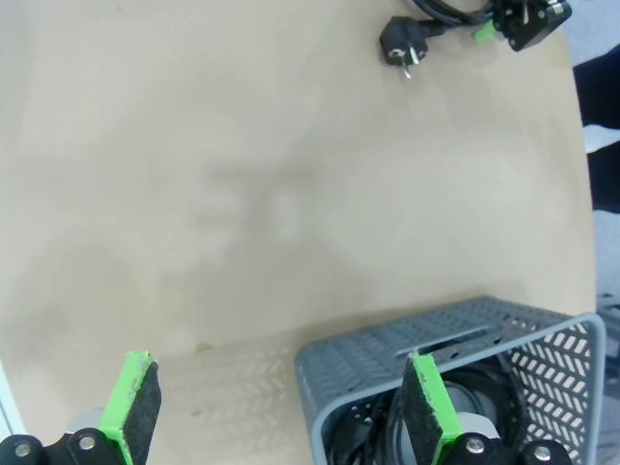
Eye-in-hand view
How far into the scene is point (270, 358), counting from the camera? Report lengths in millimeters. 347 mm
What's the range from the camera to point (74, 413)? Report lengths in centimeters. 31.8 cm
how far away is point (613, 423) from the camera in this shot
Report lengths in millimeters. 1553 mm
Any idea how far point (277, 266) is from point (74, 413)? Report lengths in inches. 8.8 in
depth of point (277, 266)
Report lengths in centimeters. 34.3 cm
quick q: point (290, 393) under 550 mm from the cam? yes
